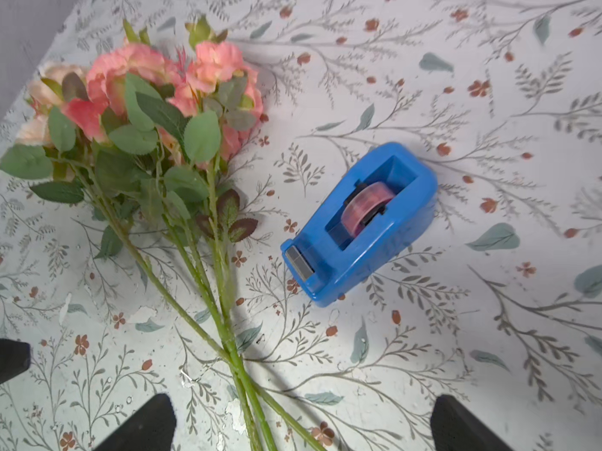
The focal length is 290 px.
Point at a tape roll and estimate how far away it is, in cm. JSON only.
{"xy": [376, 193], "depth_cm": 18.3}
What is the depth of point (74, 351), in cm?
28.4
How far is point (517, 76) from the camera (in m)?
0.241
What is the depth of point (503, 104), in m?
0.237
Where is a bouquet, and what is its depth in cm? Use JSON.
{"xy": [137, 129], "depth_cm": 25.9}
